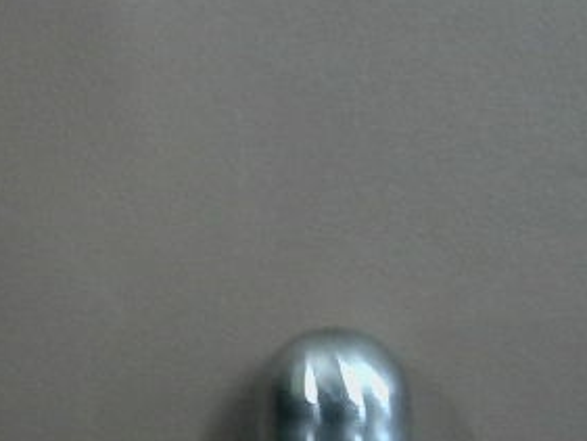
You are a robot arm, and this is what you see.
I'd like the distance from the camera to the surface at (297, 293). Answer in centimetres. Roughly is fine. Leave out the unit.
17
Estimate the true distance between the surface at (318, 40) and the surface at (333, 297). Answer in centimetres. Roughly is fine. Leave out the unit.
4
Depth to the surface at (333, 297), please. Answer in centimetres. Roughly is fine. Leave out the unit.
17
Estimate the camera's range to the surface at (560, 207). Answer in centimetres. Roughly is fine. Leave out the unit.
16
Depth reading at the surface at (197, 398) (centimetres)? Roughly is fine. Leave out the unit.
17
Estimate depth: the surface at (82, 17). Answer in centimetres. Roughly is fine. Leave out the unit.
17
At what distance from the camera does the surface at (318, 40) appear (centimetres)? Roughly is fine. Leave out the unit.
16
Is the surface at (393, 375) at less than 10 cm from the camera? True or false?
false
